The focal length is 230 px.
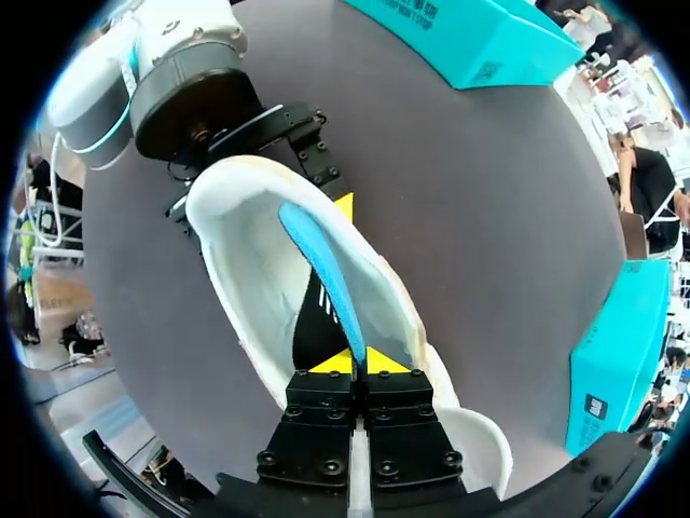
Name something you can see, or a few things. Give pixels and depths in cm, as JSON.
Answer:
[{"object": "blue insole", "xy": [322, 258], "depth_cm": 8.7}]

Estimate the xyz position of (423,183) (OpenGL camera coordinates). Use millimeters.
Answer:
(59, 77, -200)

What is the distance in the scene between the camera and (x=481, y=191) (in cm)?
20.4

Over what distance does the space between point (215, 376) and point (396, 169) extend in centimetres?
28.1

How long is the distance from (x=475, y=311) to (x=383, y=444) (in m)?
0.184

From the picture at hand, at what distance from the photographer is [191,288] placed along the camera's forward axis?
0.605 feet

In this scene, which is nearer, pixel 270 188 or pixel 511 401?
pixel 270 188

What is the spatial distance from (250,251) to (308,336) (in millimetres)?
55

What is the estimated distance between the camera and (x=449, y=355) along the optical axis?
0.658 feet

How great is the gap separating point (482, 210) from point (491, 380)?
0.188 m

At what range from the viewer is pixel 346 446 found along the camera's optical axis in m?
0.053

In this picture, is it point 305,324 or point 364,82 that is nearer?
point 305,324

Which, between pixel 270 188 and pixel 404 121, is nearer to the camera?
pixel 270 188

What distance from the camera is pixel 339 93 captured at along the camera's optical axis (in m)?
0.196

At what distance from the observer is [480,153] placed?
20.5 cm

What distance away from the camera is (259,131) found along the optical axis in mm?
115

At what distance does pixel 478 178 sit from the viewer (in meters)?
0.204

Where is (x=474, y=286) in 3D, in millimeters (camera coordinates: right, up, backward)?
(112, -21, -203)
